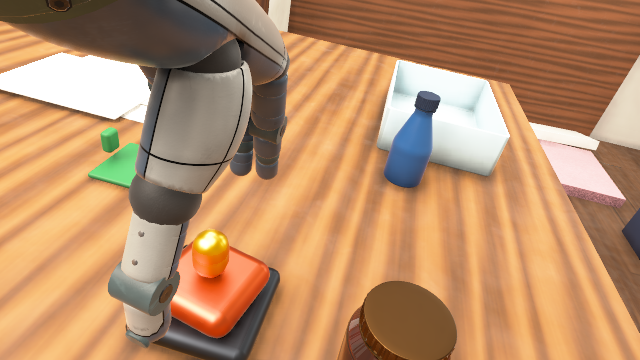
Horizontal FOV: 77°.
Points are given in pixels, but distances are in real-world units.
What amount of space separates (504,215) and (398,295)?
35.1 centimetres

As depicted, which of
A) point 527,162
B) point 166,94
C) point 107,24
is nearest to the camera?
point 107,24

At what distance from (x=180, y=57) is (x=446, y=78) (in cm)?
85.0

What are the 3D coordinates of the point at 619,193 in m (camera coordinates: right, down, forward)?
(1.623, 0.073, 2.166)

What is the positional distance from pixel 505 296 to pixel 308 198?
267mm

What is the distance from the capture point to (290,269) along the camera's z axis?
437 mm

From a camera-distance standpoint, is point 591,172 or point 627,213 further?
point 591,172

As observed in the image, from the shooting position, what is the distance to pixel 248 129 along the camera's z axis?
227 mm

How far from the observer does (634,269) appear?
1.742 meters

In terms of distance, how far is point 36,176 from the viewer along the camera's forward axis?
1.613 ft

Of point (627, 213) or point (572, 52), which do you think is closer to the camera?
point (627, 213)

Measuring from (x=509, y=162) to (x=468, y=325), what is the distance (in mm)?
418

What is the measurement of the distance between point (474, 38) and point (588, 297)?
252.7 centimetres

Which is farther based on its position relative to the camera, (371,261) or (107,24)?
(371,261)

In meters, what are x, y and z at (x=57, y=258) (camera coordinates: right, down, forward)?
(-0.261, 0.078, 0.398)

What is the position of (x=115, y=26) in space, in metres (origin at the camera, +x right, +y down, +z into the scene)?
(-0.044, -0.033, 0.087)

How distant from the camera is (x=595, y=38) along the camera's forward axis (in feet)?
8.206

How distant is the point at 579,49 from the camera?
255.2 cm

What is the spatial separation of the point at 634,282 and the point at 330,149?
5.605 feet

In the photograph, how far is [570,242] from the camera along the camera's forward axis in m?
0.563

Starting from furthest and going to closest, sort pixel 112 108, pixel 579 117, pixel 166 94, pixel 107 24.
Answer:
1. pixel 579 117
2. pixel 112 108
3. pixel 166 94
4. pixel 107 24

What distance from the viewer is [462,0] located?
255.0 centimetres

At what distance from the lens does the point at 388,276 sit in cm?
45.2
